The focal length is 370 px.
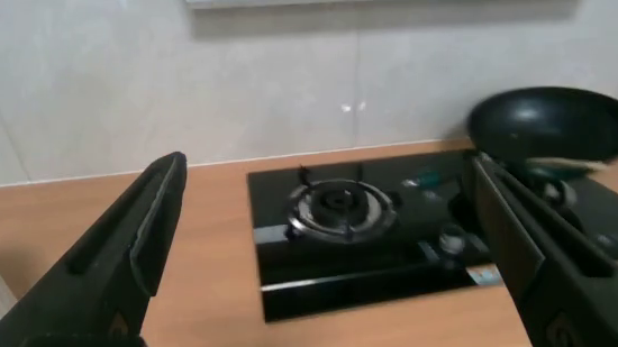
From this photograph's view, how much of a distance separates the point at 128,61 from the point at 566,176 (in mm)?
841

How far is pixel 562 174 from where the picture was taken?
2.062 ft

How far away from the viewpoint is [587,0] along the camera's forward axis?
864 mm

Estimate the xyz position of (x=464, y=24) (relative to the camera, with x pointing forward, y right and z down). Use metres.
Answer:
(0.836, 0.351, -0.338)

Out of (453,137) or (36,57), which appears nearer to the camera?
(36,57)

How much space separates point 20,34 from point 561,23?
116.2 cm

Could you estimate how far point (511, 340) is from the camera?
48.7 cm

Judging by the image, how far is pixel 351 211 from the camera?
0.678m

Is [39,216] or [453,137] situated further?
[453,137]

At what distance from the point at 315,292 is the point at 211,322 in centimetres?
15.2

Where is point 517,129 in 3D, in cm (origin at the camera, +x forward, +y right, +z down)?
(79.6, 44.7, -9.4)

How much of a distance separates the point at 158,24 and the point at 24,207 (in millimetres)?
472

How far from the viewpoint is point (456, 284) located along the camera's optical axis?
558 mm

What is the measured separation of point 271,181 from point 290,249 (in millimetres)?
217

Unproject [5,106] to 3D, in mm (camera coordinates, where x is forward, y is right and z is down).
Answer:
(732, -623, -138)

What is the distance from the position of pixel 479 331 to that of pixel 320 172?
439mm

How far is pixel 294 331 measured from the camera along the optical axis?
490 mm

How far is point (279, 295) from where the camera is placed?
0.539m

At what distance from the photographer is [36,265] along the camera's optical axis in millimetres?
595

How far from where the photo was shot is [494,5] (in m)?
0.826
